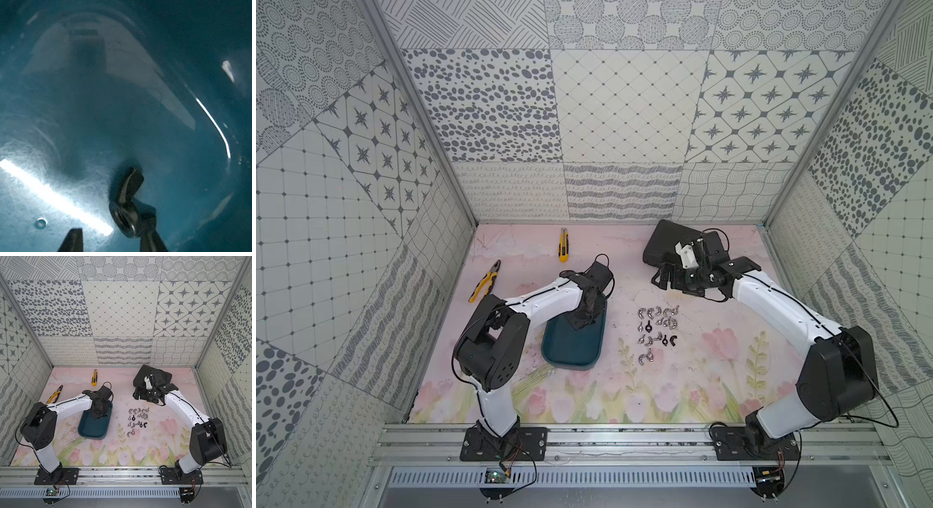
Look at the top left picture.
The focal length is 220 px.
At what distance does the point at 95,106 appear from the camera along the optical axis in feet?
0.354

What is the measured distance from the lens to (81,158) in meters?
0.115

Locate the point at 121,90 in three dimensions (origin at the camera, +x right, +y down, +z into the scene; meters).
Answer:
(-0.003, -0.017, 0.108)

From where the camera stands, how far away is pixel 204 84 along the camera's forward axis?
11.5 centimetres

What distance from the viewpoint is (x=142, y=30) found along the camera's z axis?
0.336ft

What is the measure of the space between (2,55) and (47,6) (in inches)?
1.15

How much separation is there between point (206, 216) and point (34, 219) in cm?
9.8

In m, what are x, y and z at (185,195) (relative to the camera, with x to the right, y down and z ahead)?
(0.034, 0.037, 0.129)

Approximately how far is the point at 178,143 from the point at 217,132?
2.3cm

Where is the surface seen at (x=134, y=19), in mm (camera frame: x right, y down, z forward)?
(4, -47, 101)

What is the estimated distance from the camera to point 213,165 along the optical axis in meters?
0.128

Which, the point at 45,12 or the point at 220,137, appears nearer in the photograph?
the point at 45,12

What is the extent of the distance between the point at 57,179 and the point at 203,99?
87mm

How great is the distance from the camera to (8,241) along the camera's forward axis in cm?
12.1

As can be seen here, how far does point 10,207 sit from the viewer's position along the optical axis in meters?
0.116

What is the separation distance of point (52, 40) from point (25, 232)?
99 millimetres

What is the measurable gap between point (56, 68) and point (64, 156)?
0.138 feet

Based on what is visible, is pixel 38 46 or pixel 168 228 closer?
pixel 38 46

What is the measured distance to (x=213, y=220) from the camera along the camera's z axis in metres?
0.131

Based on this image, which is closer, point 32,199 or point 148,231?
point 148,231

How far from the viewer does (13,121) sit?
10.3cm
